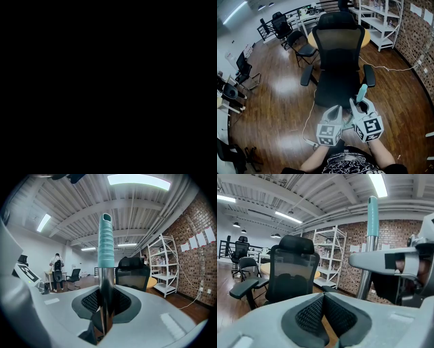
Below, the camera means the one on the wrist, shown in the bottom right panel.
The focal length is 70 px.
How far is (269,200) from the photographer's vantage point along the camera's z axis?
2186 mm

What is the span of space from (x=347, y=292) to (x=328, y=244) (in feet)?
5.52

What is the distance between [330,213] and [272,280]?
2.68 meters

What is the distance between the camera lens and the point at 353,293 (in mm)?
2182

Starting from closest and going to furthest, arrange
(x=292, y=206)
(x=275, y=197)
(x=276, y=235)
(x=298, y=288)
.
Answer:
(x=298, y=288)
(x=275, y=197)
(x=292, y=206)
(x=276, y=235)

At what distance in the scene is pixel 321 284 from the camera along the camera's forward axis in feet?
7.53

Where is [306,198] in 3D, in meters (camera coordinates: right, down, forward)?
(-0.699, -2.284, 2.163)

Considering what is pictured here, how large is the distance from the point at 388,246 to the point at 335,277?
6.225 feet

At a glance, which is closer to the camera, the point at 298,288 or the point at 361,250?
the point at 298,288

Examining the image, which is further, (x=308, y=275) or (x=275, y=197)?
(x=275, y=197)

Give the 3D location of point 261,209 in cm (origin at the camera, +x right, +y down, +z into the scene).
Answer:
(-322.1, -256.6, 252.3)

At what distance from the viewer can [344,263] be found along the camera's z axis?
249.9 cm

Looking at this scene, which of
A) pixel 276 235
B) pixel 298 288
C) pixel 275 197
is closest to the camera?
pixel 298 288

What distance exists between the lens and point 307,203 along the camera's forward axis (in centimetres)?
228.4

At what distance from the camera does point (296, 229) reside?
16.546 ft

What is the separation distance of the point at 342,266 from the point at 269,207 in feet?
14.77

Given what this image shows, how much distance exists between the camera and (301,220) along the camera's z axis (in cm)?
403.2

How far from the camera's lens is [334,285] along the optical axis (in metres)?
2.45

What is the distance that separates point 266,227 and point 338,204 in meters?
5.01

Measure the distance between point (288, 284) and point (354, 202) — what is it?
2.44m

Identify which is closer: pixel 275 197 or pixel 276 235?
pixel 275 197

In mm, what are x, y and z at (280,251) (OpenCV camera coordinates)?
(-442, -89, 663)

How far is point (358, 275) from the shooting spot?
2.15 meters
